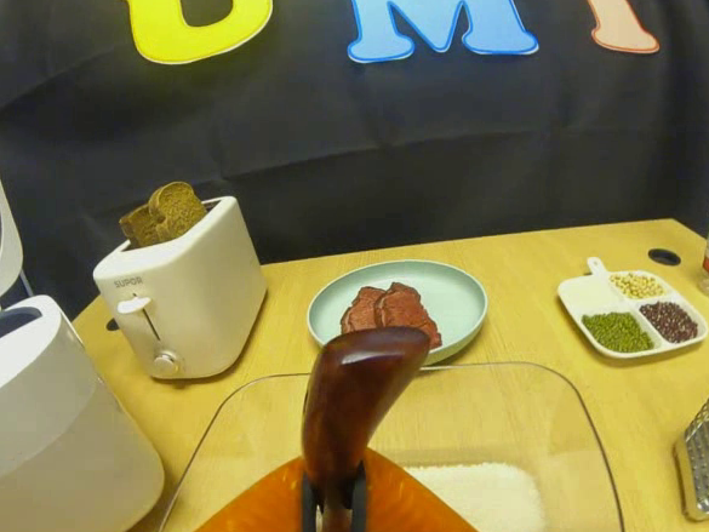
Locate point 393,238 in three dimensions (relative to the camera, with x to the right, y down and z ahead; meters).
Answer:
(0.074, -0.060, 0.735)

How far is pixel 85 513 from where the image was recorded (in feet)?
0.52

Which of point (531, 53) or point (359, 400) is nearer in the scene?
point (359, 400)

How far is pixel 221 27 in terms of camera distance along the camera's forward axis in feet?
1.80

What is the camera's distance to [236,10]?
535 millimetres

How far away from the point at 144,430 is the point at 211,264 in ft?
0.71

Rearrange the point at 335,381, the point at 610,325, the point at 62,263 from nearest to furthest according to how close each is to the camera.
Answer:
the point at 335,381 < the point at 610,325 < the point at 62,263

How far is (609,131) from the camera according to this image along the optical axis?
0.60m

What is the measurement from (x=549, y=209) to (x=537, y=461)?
594mm

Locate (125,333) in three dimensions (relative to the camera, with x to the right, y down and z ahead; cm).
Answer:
(-24.2, 7.9, 35.6)

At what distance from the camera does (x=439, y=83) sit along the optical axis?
59.9cm

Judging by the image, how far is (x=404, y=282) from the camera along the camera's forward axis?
513mm

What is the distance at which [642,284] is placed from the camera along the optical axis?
0.39 m

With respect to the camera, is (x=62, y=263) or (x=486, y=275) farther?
(x=62, y=263)

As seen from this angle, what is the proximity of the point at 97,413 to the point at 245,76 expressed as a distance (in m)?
0.64

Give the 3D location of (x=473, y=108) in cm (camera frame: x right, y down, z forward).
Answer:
(21.1, -31.7, 61.4)

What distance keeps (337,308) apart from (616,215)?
25.36 inches

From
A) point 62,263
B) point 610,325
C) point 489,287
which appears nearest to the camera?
point 610,325

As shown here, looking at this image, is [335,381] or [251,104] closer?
[335,381]

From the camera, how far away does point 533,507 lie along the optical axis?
0.20 meters

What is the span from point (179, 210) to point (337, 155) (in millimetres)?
345

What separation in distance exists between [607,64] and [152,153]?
90.8 centimetres

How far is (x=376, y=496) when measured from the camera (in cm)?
9.9
